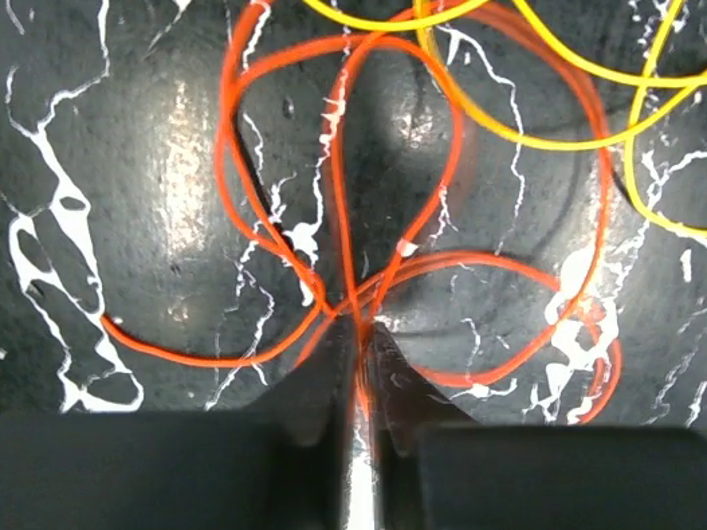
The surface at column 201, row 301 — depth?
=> 162 millimetres
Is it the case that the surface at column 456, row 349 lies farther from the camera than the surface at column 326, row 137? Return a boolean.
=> true
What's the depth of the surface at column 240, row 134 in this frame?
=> 145 millimetres
